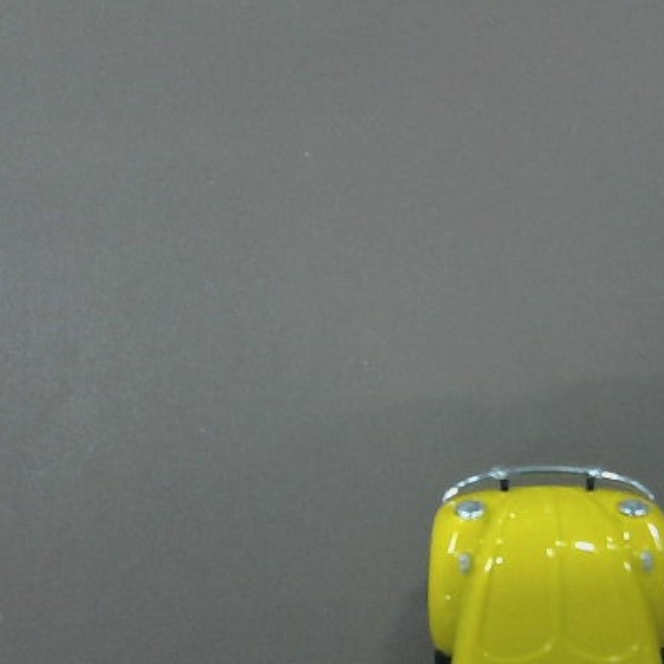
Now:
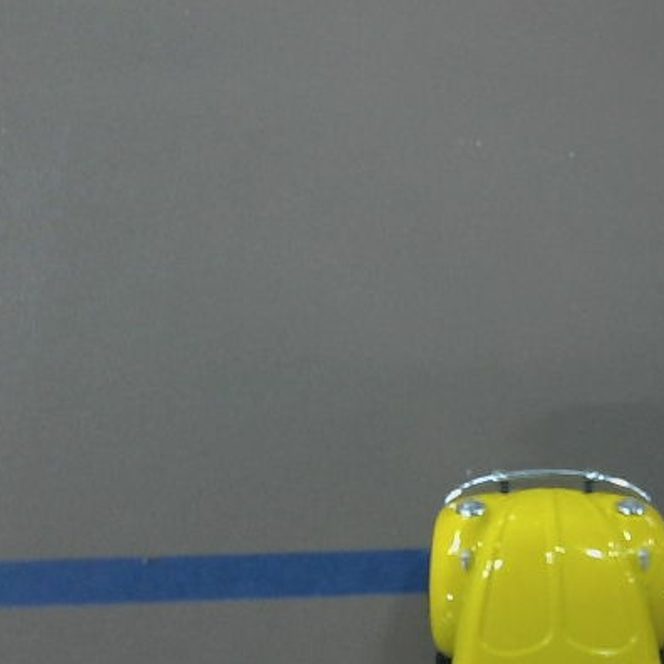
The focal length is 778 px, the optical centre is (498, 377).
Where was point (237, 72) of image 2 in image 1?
[265, 494]
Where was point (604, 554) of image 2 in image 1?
moved
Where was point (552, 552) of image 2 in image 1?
moved
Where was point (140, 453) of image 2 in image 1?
out of view
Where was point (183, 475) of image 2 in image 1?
out of view
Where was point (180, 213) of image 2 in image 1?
out of view
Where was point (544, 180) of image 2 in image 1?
hidden
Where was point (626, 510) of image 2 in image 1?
moved
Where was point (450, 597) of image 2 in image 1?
moved
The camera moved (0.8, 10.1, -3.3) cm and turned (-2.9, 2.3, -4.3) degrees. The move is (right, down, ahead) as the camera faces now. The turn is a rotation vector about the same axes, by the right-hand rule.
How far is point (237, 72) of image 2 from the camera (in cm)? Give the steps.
Match in image 1: (265, 494)
Lens distortion: small
Without the rotation = (265, 494) rotated by (2.9, -2.3, 4.3) degrees = (225, 436)
Shift in y = 436 - 72 = 364 px
Pixels from centre = 436 - 377 = 59 px
Depth = (focal length * move down - pixels from centre * move ahead) / shift = (778 * 10.1 - 59 * (-3.3)) / 364 = (7857.8 - (-194.7)) / 364 = 8052.5 / 364 = 22.1 cm
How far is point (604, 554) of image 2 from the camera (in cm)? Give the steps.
Match in image 1: it moved, so can't triangulate
Depth ~ 13.2 cm
